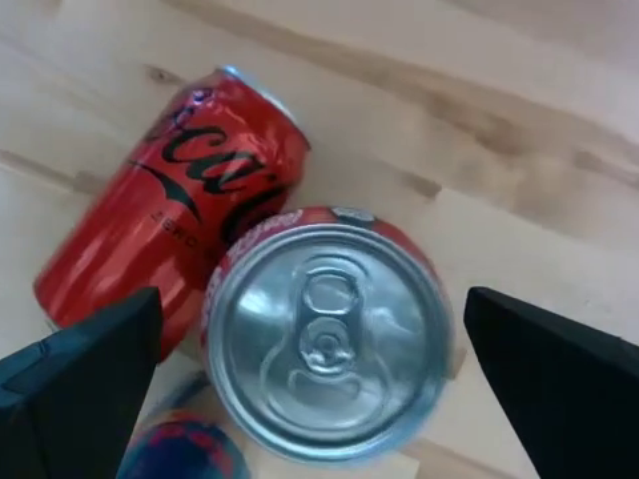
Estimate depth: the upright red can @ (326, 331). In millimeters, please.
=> Roughly 97 millimeters from the viewpoint.
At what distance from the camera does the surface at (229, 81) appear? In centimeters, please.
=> 16.6 centimeters, roughly.
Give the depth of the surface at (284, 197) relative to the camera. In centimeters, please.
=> About 18.0 centimeters from the camera.
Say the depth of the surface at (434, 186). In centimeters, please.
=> 22.5 centimeters.
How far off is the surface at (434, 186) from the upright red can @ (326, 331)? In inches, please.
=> Approximately 5.8 inches.
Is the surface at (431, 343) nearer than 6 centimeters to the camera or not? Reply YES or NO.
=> NO.
